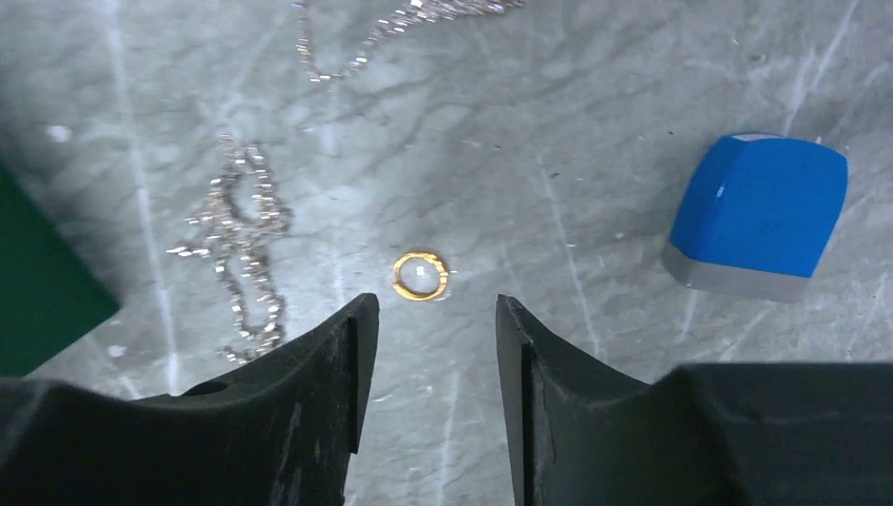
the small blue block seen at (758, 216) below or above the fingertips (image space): above
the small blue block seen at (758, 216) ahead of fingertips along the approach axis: 2.0 cm
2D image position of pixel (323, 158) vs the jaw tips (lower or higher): higher
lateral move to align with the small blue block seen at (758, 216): right by 10.3 cm
